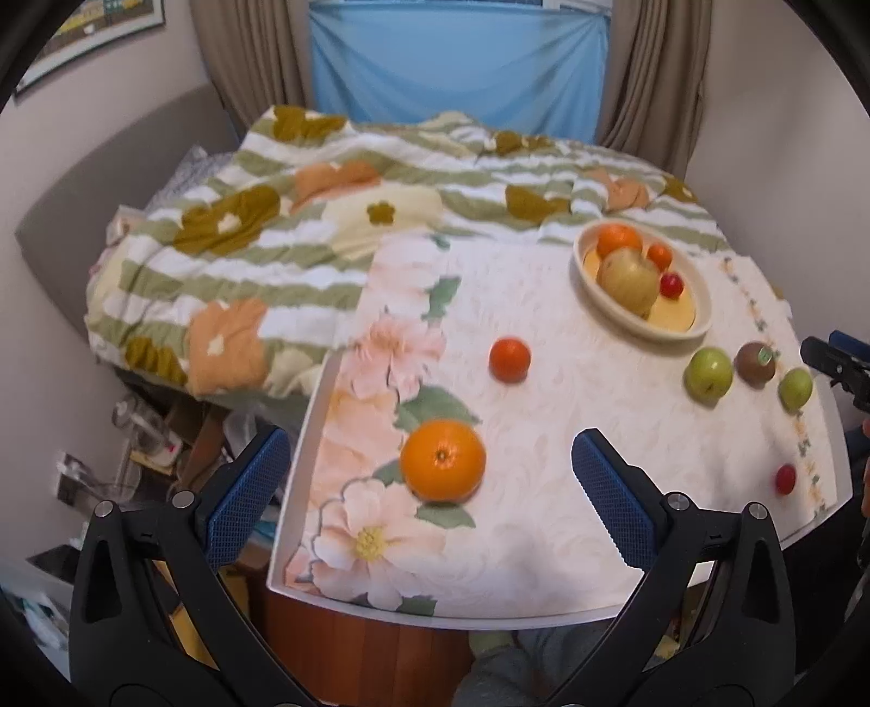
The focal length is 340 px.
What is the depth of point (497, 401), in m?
0.28
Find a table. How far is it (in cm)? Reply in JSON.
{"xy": [294, 544], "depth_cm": 19.6}
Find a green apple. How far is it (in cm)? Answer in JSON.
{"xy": [707, 374], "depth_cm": 23.8}
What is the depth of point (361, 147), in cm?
80.4
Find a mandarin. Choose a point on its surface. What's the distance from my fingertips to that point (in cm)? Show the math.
Where the fingertips would meet: pixel (432, 420), depth ≈ 13.1 cm
Mandarin: pixel (510, 359), depth ≈ 27.1 cm
Forward = object depth - fingertip depth = 27.1 - 13.1 = 14.0 cm
Right of the fingertips ≈ 6.4 cm
Down from the fingertips ≈ -1.2 cm
Straight-line distance = sqrt(forward^2 + right^2 + down^2) = sqrt(14.0^2 + 6.4^2 + (-1.2)^2) = 15.4 cm
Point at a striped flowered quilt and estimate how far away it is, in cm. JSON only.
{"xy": [245, 256], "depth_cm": 71.2}
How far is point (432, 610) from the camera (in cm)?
16.3
